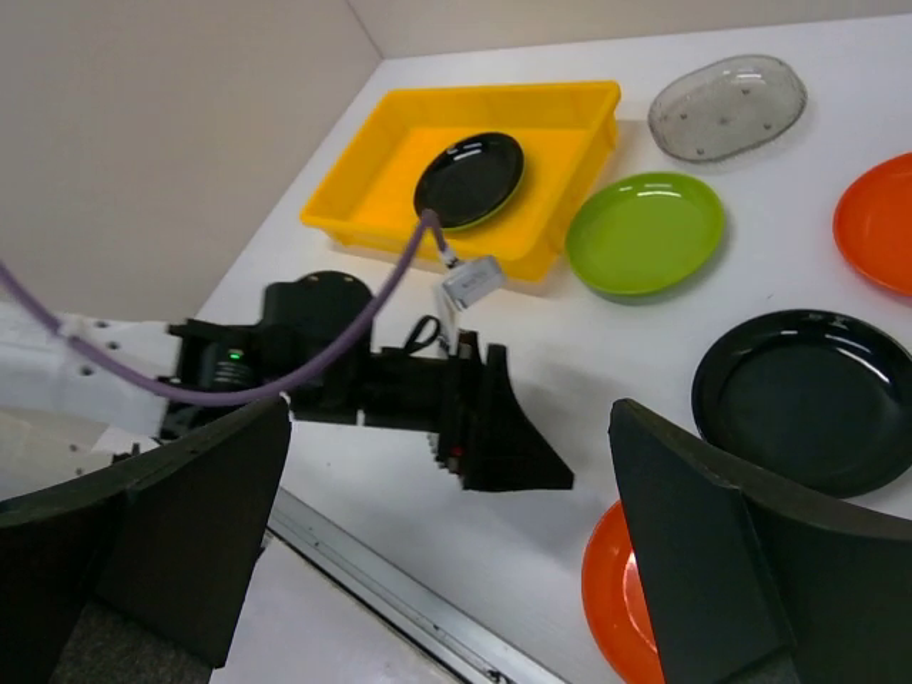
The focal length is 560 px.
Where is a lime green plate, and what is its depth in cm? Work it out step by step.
Location: (647, 228)
Endpoints: (573, 269), (717, 197)
Size in pixels = sqrt((717 - 573)^2 + (269 - 197)^2) = 161 px
Actual size ≈ 15.0 cm
Distance = focal length * actual size / size in pixels = 560 * 15.0 / 161 = 52.2 cm
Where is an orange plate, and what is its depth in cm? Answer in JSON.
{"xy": [872, 221], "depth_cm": 45.8}
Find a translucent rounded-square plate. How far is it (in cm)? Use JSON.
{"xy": [723, 110], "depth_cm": 59.1}
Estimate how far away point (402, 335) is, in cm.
63.3
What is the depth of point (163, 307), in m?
0.81
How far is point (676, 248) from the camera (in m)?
0.53
